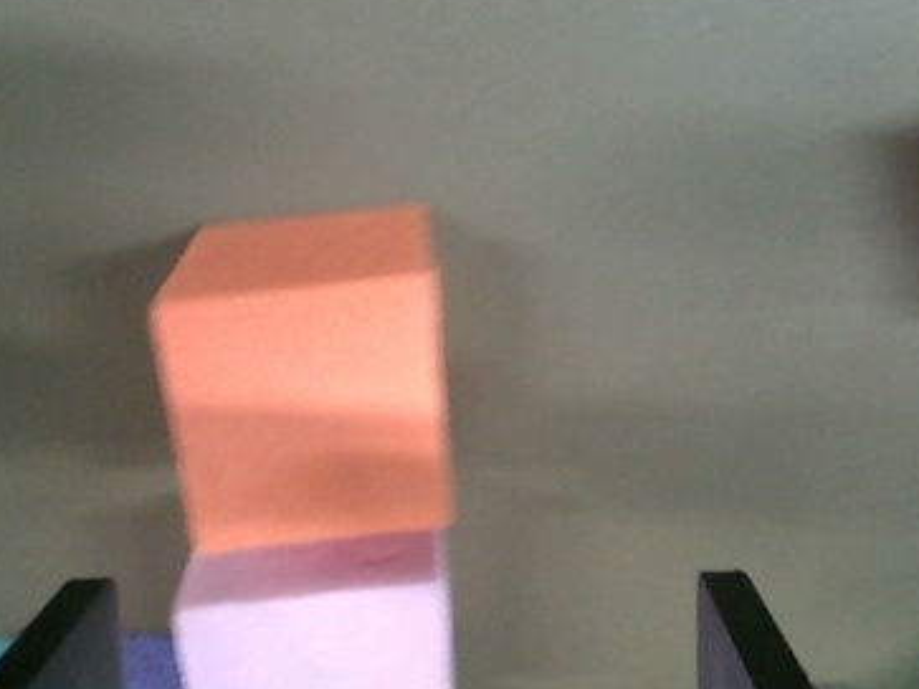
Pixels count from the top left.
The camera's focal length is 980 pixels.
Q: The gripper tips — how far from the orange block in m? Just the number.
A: 0.064
